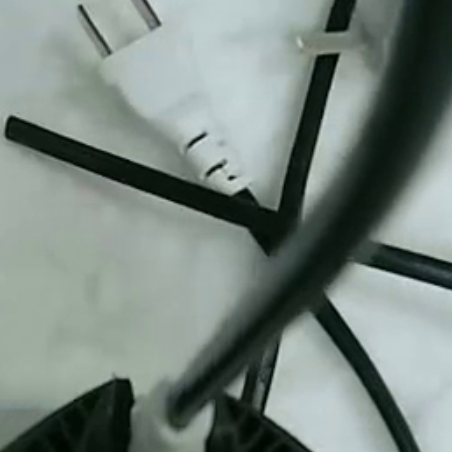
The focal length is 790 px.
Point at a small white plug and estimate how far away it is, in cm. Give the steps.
Location: (153, 69)
Edges: (143, 116), (197, 66)
Span in the image = √((197 - 143)² + (116 - 66)²) = 74 px
True span ≈ 1.5 cm
Depth = focal length · true span / span in the image = 790 · 1.5 / 74 = 16.0 cm
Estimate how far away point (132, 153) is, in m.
0.162
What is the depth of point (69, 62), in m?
0.165
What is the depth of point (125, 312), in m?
0.156
